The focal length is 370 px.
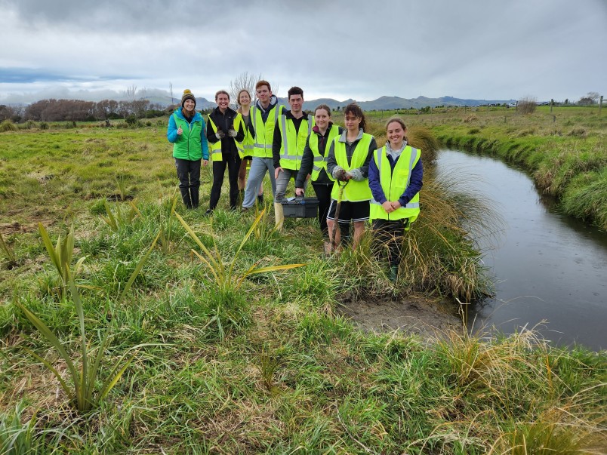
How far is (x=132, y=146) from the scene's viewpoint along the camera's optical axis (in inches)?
684

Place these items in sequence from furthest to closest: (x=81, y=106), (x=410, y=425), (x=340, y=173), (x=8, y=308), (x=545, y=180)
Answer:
(x=81, y=106) → (x=545, y=180) → (x=340, y=173) → (x=8, y=308) → (x=410, y=425)

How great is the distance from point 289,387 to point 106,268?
2086 mm

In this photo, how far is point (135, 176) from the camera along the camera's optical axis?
10.4m

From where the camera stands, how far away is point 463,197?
6.46m

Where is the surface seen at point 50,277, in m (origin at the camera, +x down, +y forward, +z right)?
(0.44, 3.29, -2.24)

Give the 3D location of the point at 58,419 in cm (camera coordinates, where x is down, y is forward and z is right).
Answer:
(109, 209, -139)

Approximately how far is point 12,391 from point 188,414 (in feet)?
3.69

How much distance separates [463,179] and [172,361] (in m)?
5.85

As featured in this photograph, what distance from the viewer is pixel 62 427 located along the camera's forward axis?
2.06 metres

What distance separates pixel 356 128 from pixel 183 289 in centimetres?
248

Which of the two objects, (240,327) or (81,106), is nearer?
(240,327)

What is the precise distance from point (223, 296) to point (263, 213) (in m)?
1.19

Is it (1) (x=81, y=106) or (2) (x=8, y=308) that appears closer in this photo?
(2) (x=8, y=308)

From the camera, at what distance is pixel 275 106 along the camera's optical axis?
5.35 meters

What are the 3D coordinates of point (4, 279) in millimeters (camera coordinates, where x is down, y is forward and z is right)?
(521, 3705, -2988)

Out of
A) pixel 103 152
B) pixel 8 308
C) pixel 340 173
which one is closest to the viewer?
pixel 8 308

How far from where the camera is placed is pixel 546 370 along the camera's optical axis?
114 inches

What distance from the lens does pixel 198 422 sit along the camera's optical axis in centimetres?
224

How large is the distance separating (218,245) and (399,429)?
9.51 ft

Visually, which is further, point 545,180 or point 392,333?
point 545,180

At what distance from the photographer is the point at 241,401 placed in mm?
2396

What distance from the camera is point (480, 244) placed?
21.5 ft
